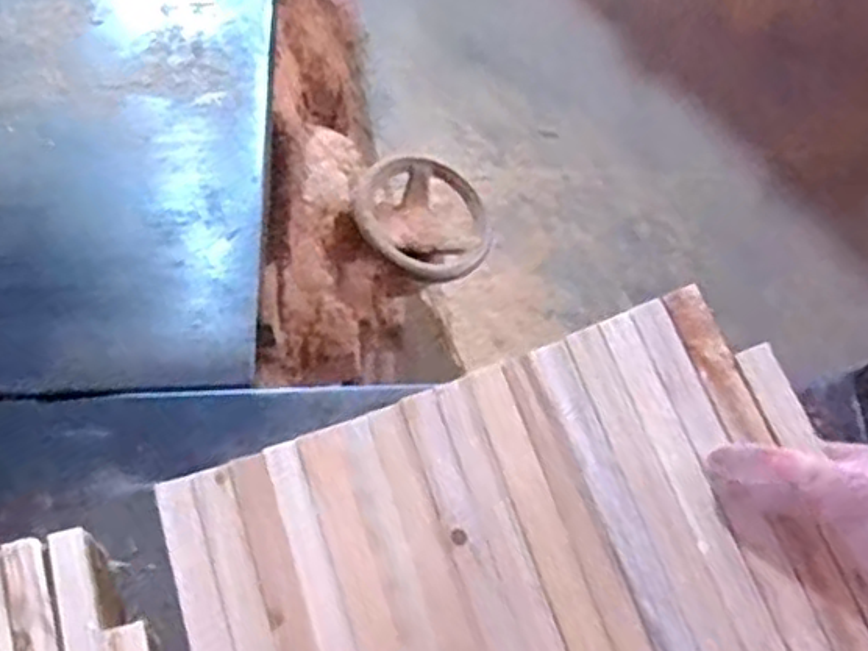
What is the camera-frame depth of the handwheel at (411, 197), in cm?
61.6
